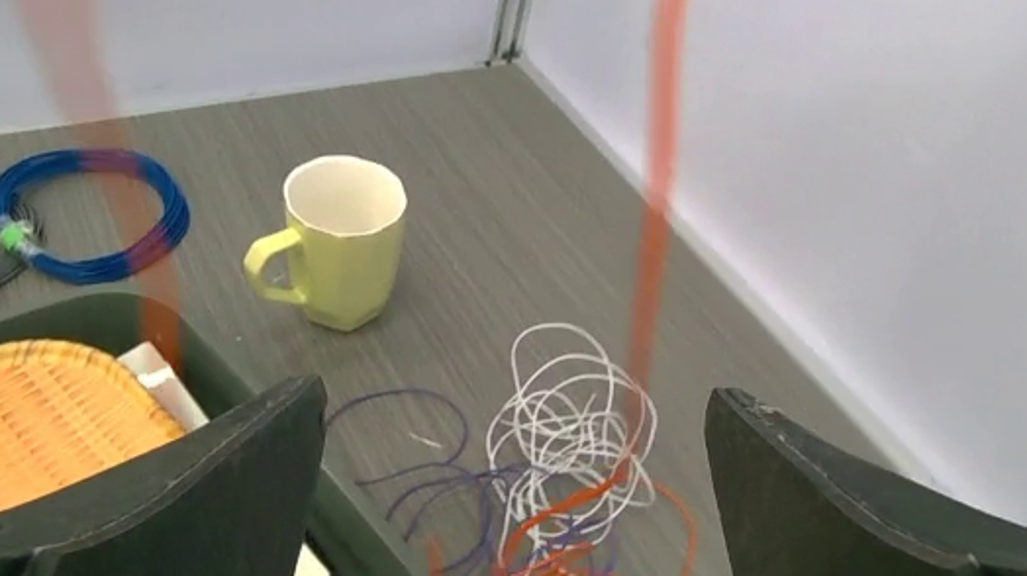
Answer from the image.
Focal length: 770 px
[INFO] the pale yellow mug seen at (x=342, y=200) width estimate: 90 mm.
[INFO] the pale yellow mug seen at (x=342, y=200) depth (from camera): 562 mm.
